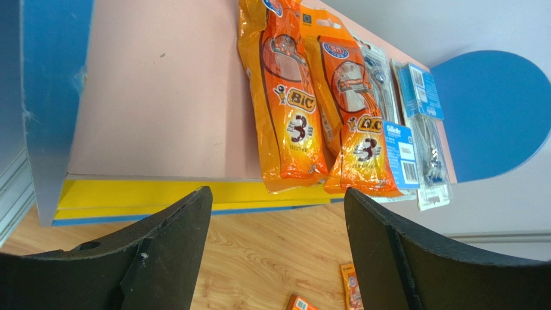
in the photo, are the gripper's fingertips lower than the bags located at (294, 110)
yes

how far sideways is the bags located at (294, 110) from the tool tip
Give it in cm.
1 cm to the right

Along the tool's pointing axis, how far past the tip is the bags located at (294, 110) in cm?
7 cm

